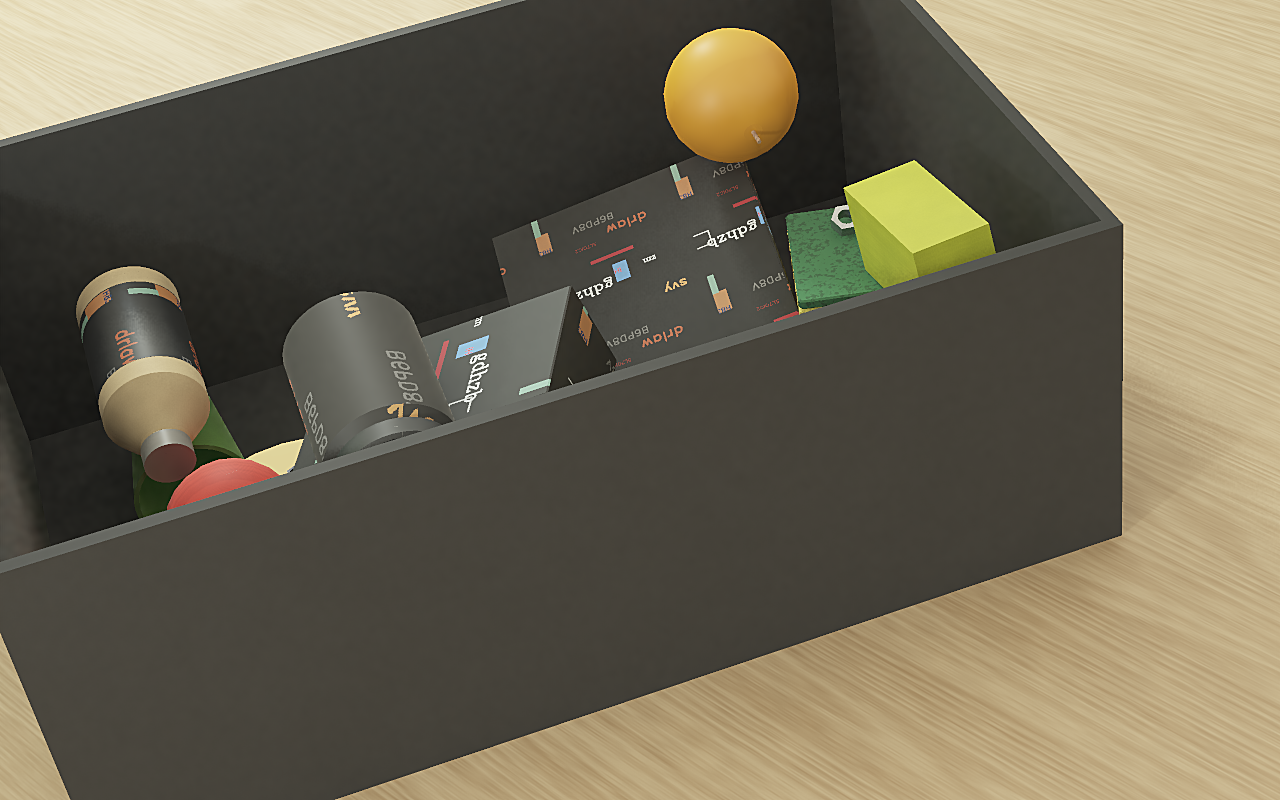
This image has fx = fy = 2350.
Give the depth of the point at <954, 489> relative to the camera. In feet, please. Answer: 4.2 ft
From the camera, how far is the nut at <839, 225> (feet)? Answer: 4.6 ft
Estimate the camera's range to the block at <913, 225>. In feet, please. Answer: 4.2 ft
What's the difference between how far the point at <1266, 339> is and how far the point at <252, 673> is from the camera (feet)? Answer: 0.9 ft
